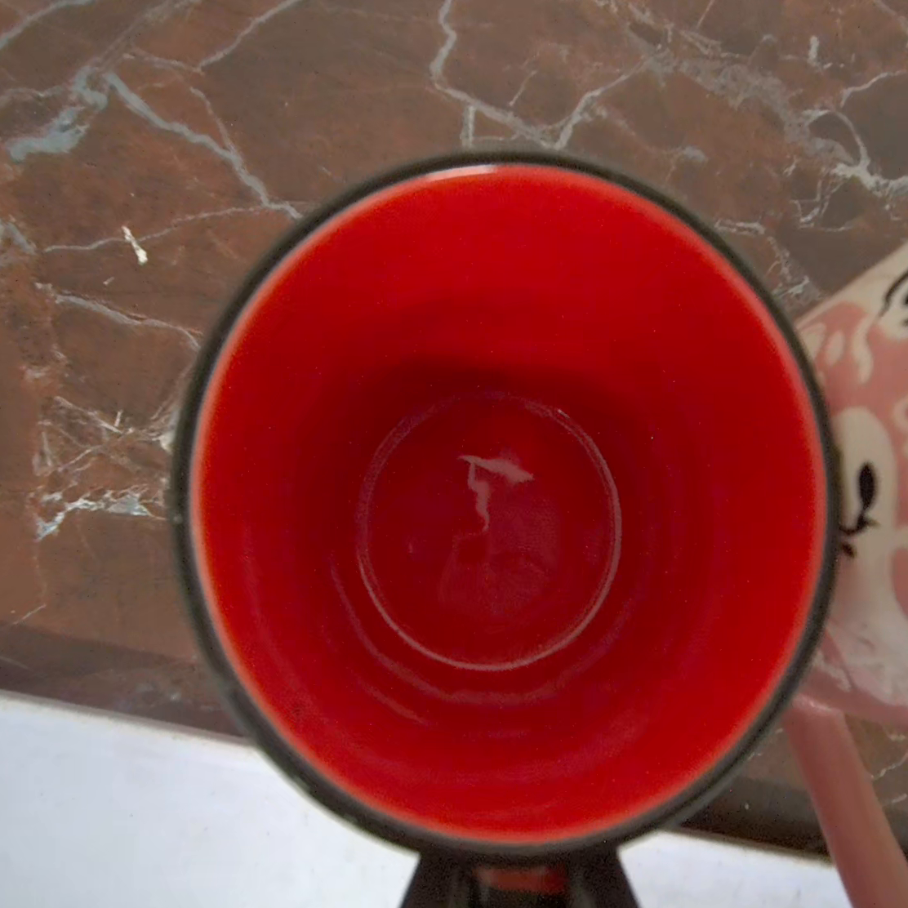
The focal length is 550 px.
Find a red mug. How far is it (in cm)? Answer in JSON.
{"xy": [506, 471], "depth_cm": 14.2}
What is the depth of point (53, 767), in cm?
14.3
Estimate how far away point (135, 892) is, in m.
0.142
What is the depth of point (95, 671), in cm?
15.0
